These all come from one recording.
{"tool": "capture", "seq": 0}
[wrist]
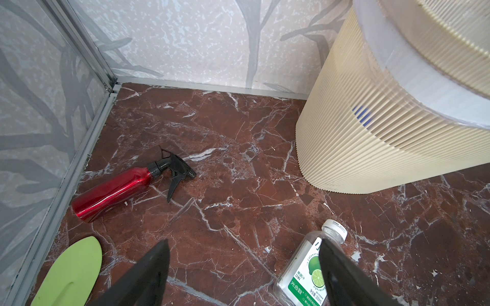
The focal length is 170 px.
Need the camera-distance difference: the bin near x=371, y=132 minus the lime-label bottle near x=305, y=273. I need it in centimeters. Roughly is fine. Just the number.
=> -7
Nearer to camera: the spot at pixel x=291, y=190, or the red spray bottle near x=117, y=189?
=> red spray bottle near x=117, y=189
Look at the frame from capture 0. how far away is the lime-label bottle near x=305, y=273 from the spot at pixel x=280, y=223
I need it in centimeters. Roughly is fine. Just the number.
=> 9
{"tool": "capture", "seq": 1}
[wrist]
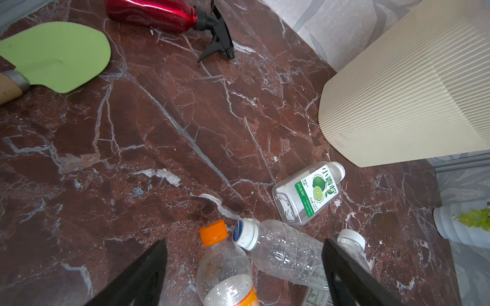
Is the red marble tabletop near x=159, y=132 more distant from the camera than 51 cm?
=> No
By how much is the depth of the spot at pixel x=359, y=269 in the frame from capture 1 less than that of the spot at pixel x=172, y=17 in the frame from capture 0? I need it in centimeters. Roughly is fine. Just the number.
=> 29
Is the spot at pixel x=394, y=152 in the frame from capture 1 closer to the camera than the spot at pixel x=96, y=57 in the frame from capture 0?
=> Yes
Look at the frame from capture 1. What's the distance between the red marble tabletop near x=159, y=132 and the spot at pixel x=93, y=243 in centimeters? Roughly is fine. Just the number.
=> 13
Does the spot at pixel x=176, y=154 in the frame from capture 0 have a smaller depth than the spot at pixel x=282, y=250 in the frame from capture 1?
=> No
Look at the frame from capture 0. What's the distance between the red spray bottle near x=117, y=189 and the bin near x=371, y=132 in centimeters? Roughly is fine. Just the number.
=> 39
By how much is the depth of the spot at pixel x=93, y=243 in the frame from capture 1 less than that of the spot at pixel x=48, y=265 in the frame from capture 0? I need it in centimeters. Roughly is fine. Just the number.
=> 10
